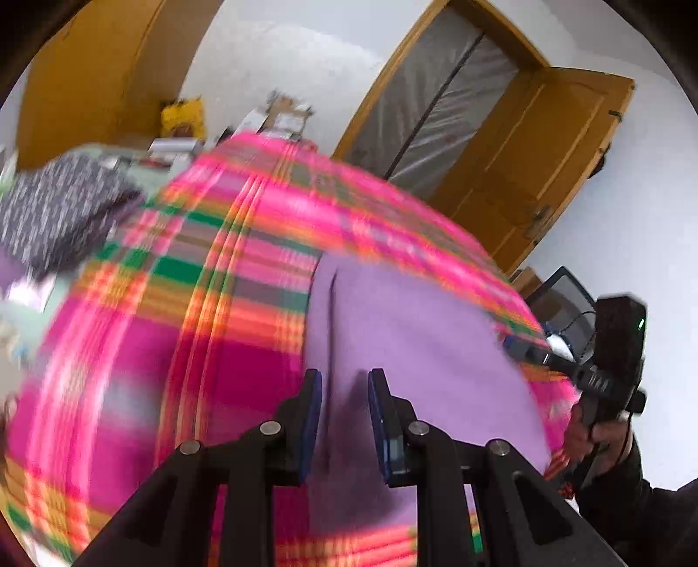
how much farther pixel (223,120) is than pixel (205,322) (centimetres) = 88.7
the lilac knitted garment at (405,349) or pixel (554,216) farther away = pixel (554,216)
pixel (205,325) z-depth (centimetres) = 15.4
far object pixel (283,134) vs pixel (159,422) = pixel (283,134)
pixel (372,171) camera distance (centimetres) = 167.5
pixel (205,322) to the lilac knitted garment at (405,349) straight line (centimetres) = 13.8
